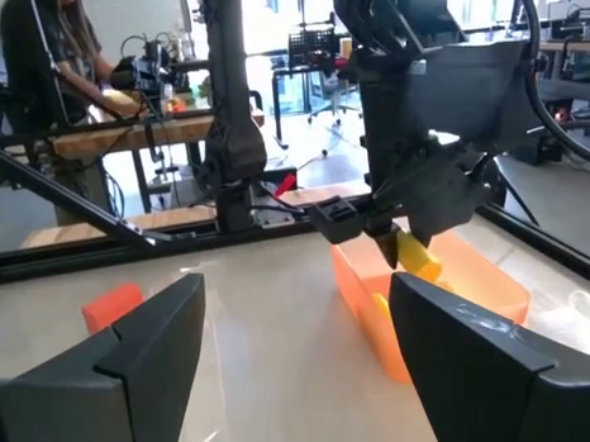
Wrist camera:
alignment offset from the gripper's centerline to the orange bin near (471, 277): Right 18.3 cm; down 13.0 cm.
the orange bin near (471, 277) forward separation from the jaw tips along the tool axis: 25.3 cm.
